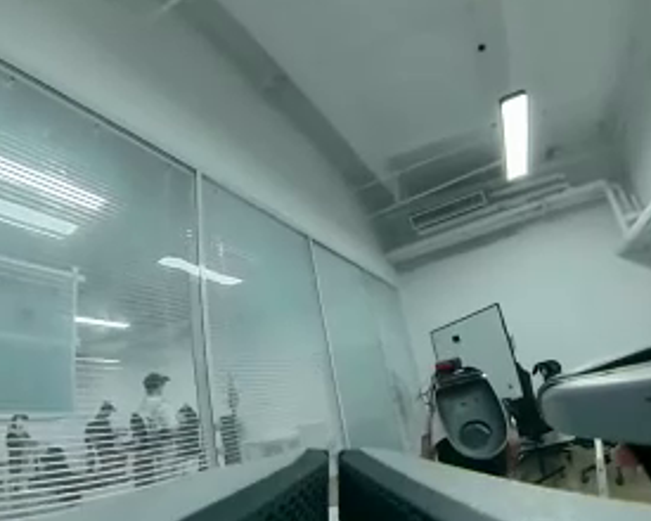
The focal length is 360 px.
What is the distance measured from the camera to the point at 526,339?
3.581 m

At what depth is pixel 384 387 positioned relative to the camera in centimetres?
303.2

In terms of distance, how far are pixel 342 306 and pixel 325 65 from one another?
1780 millimetres

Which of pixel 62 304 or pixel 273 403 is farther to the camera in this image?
pixel 273 403

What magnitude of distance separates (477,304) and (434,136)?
1.959m

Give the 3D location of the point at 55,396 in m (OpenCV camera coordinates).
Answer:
(-0.763, 0.375, 0.834)

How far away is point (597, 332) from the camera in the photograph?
327.3 cm

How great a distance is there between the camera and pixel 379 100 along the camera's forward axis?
2.734 metres

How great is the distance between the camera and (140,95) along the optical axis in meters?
1.439

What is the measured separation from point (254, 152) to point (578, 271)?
11.879ft

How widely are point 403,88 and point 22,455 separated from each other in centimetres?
303.8

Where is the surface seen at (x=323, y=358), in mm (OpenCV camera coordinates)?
(-17, 629, 2229)

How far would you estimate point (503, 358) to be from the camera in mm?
3059

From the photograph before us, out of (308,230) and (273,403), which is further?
(308,230)

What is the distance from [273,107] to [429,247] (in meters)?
2.381

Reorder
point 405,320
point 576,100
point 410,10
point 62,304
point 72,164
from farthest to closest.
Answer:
point 405,320, point 576,100, point 410,10, point 72,164, point 62,304

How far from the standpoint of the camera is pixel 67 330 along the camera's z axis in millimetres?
930

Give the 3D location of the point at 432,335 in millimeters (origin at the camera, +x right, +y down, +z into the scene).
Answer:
(1237, 864, 3987)

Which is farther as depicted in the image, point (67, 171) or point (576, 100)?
point (576, 100)

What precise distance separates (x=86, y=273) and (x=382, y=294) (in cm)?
303.7

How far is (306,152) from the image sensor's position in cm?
299.0

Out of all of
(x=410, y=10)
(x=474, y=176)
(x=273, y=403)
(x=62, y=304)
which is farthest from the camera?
(x=474, y=176)

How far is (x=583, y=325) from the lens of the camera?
3.356 m
